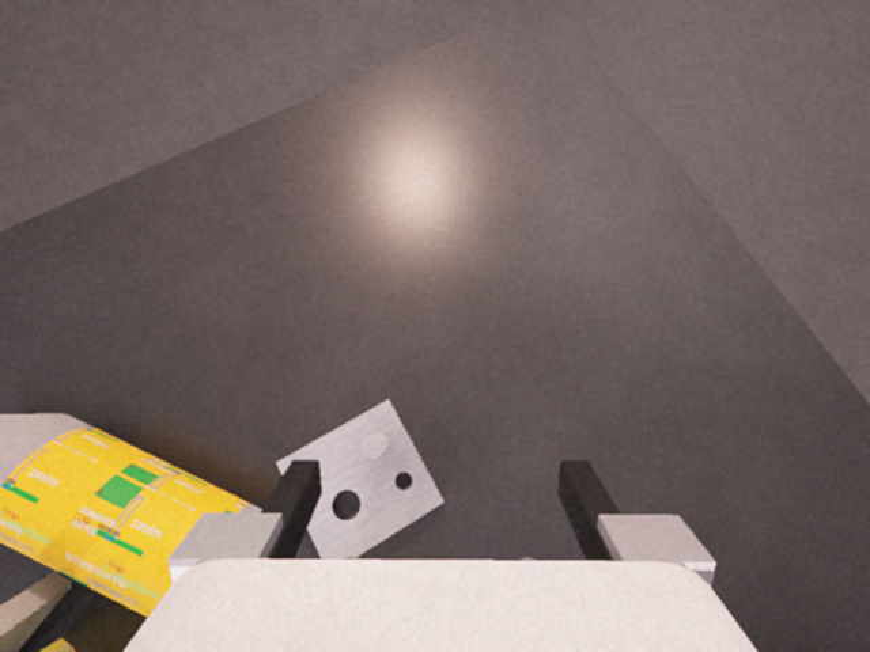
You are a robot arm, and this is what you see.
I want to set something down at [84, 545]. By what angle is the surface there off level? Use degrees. 9
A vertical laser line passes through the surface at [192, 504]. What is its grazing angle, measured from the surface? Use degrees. 34
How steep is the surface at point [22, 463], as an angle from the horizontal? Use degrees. 25
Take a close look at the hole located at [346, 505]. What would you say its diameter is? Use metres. 0.018
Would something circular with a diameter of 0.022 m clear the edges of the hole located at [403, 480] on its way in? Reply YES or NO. NO
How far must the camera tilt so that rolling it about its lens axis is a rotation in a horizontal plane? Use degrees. 14
